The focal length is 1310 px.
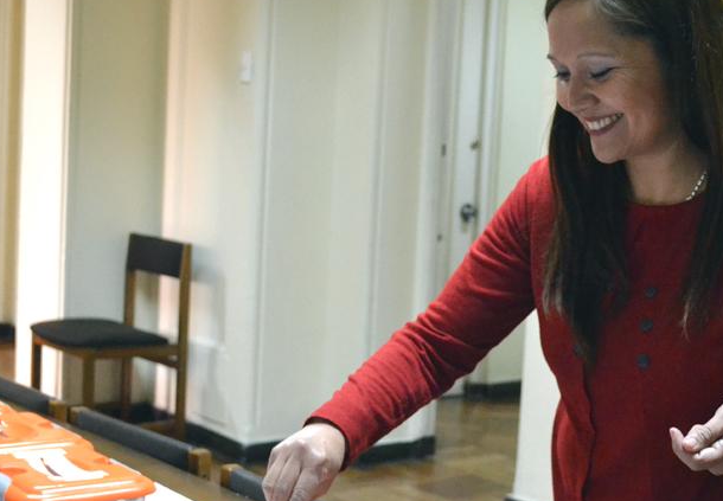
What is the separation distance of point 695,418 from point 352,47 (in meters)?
4.04

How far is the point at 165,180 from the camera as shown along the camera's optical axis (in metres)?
5.89

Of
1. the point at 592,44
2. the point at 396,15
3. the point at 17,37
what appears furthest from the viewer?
the point at 17,37

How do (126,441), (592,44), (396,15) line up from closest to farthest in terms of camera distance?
(592,44) < (126,441) < (396,15)

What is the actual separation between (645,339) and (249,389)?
3968mm

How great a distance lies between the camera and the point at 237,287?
542 centimetres

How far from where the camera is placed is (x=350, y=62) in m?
5.41

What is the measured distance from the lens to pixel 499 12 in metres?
6.80

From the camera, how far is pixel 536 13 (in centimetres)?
694

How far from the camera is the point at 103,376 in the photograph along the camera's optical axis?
5905mm

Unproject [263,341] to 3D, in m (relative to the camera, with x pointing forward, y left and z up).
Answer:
(5.39, 0.40, -0.38)

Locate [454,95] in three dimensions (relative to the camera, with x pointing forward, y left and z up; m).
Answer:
(6.71, -0.48, 0.80)

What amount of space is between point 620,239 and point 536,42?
554cm

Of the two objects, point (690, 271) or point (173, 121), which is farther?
point (173, 121)

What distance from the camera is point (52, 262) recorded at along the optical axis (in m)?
5.83

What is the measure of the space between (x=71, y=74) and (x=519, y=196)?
426 centimetres

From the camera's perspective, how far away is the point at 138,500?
1.69 m

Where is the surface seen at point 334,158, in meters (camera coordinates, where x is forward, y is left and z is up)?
(5.51, 0.11, 0.39)

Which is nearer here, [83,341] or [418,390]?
[418,390]

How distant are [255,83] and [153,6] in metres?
0.85

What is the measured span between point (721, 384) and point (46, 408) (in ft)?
5.16

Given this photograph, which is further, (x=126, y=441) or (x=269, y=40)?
(x=269, y=40)

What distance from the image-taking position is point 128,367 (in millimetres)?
5762
